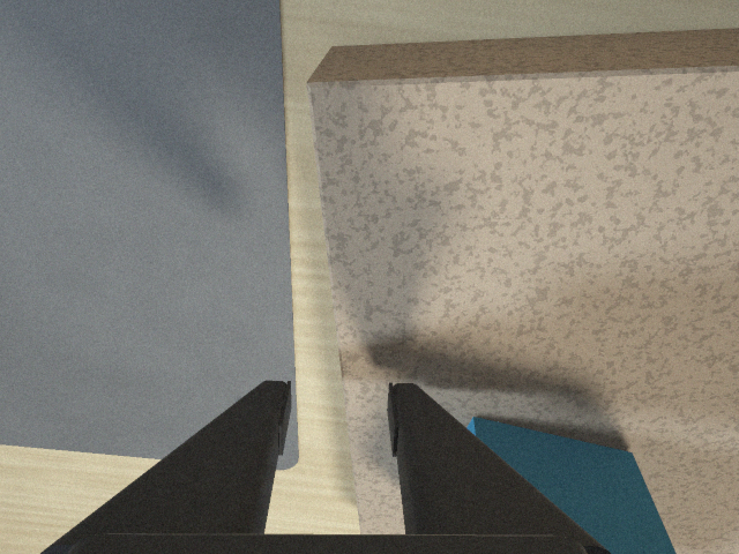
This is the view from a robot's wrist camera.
Out of the spot at pixel column 271, row 529 and the box located at column 542, row 251, the TCP is closer to the box located at column 542, row 251.
The side offset from the fingertips to the spot at pixel column 162, row 223 works out to 2 inches to the left.
To center on the spot at pixel column 237, row 327, the arm must translate left.
The spot at pixel column 162, row 223 is at a depth of 6 inches.
